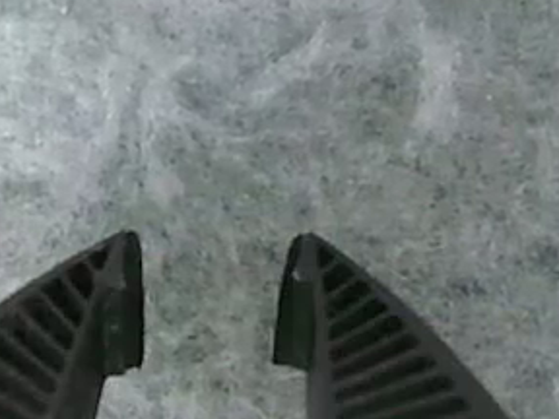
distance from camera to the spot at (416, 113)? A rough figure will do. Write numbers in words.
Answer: sixteen centimetres
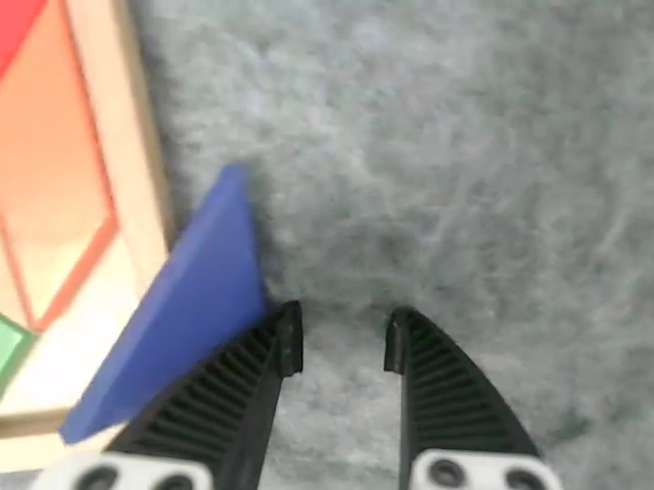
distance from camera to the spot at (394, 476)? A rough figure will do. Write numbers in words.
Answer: thirteen centimetres
